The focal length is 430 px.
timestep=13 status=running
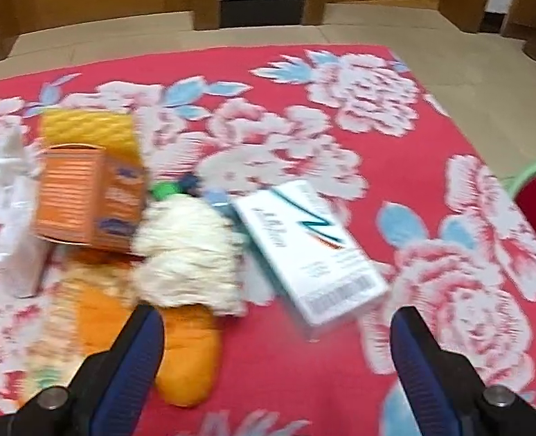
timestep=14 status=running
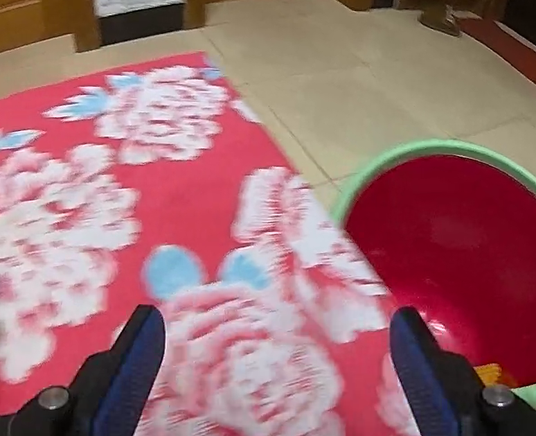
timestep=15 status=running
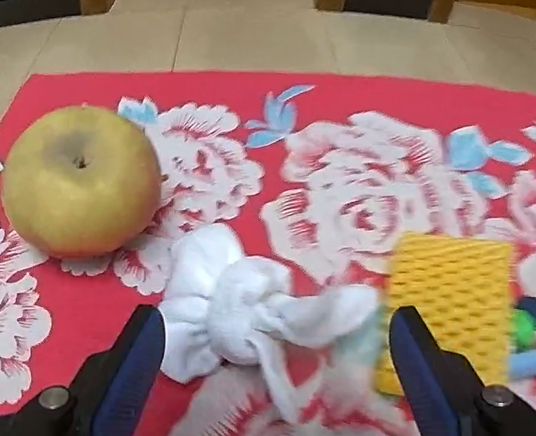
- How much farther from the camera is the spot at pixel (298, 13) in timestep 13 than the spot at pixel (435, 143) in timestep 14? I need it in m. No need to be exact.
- 1.26 m
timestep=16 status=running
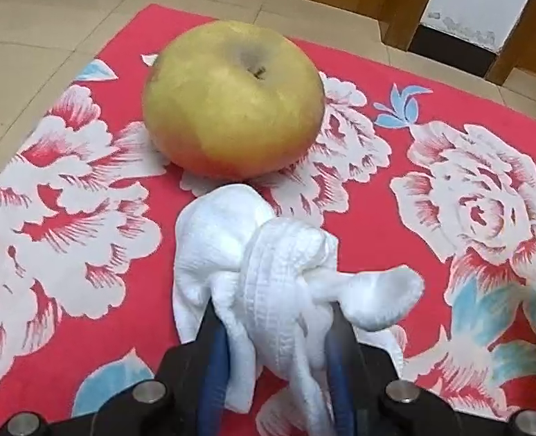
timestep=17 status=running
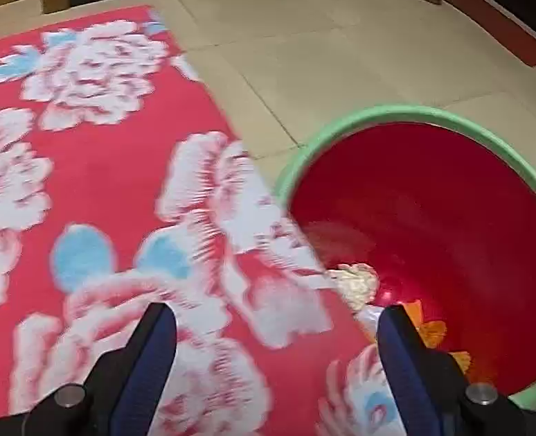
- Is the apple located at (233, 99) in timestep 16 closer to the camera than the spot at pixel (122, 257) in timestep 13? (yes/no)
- Yes
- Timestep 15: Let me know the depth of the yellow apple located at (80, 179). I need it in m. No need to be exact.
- About 0.16 m
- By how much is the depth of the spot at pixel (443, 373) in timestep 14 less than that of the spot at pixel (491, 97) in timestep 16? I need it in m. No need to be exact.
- 1.33 m
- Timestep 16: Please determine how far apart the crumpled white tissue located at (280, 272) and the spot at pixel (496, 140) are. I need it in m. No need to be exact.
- About 0.23 m
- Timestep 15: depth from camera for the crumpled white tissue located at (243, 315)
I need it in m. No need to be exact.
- About 0.15 m
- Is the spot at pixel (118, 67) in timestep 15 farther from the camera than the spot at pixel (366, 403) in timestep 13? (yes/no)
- Yes
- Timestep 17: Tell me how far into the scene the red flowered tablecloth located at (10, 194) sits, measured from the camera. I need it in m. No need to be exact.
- About 0.21 m
